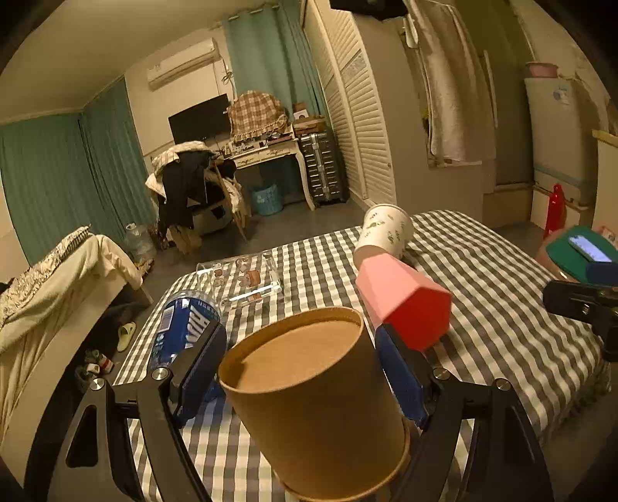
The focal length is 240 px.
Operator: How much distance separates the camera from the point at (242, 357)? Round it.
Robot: Around 11 centimeters.
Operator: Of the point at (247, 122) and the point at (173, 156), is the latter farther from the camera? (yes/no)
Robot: No.
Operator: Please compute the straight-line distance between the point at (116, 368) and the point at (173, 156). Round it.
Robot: Around 131 centimeters.
